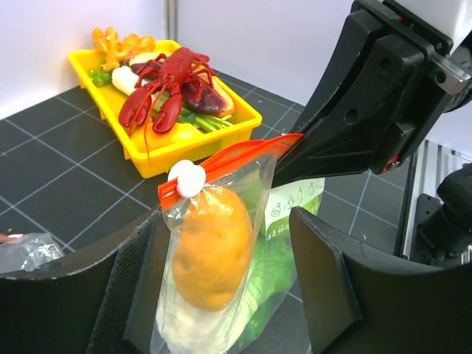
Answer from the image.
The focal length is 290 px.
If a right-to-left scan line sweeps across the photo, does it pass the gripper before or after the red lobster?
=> before
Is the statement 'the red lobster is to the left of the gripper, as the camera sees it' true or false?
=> true
